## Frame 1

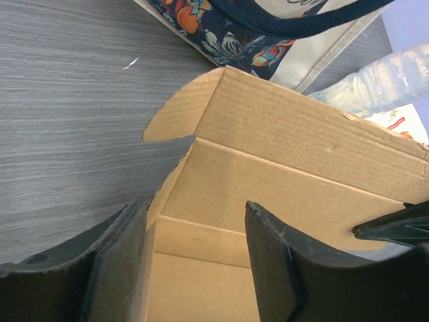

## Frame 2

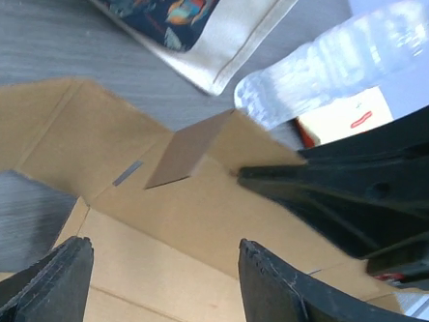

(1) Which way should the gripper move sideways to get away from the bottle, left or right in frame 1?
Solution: left
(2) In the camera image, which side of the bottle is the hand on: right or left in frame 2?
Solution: left
